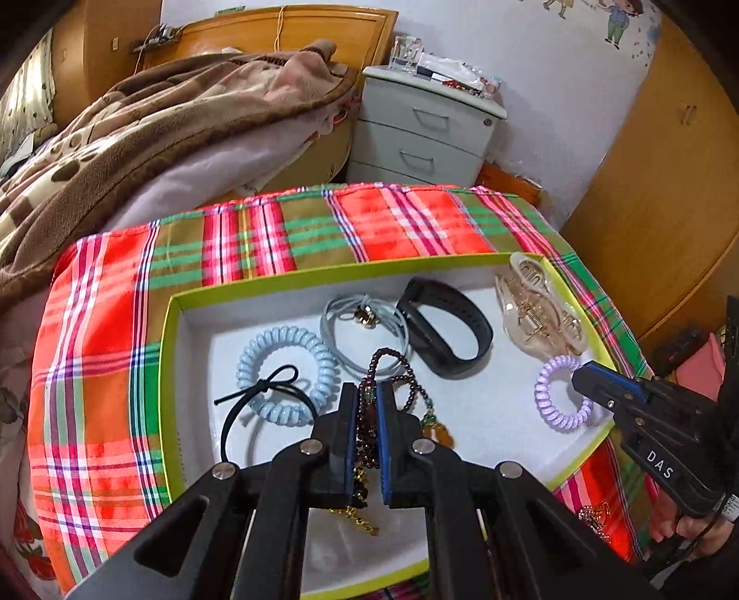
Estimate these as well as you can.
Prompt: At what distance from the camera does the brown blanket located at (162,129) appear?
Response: It's about 27.9 centimetres away.

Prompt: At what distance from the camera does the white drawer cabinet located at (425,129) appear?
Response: It's about 65.2 centimetres away.

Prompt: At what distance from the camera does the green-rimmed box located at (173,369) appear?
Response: It's about 11.3 centimetres away.

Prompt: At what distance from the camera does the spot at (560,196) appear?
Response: It's about 102.9 centimetres away.

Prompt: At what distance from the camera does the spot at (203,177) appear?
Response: It's about 32.7 centimetres away.

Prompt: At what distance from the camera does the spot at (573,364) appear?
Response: It's about 16.4 centimetres away.

